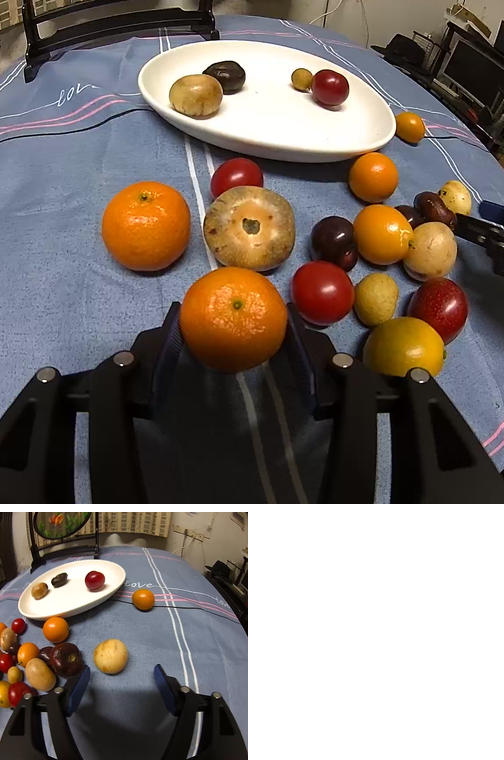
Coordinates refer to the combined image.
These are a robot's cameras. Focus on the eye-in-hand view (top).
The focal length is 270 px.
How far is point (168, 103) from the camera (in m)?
0.210
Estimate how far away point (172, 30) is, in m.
0.436
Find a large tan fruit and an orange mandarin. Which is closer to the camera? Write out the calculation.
Large tan fruit: at (249, 233), depth ≈ 12.4 cm
Orange mandarin: at (234, 319), depth ≈ 9.1 cm
Comparison: 9.1 < 12.4
Answer: orange mandarin
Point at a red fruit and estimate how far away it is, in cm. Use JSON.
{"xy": [330, 88], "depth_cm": 22.6}
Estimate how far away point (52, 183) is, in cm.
16.2
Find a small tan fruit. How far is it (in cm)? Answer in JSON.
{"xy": [301, 80], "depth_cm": 25.5}
